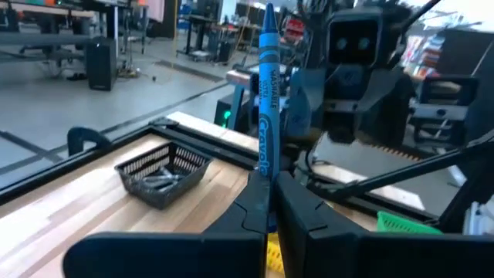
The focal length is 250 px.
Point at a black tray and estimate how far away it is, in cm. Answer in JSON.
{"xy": [186, 163], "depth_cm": 55.0}
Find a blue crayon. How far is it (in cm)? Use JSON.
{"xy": [270, 37], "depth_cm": 9.9}
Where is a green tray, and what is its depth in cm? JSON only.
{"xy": [391, 224], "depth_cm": 46.6}
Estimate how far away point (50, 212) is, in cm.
38.3
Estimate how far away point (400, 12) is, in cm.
21.5
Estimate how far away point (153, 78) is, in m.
4.198
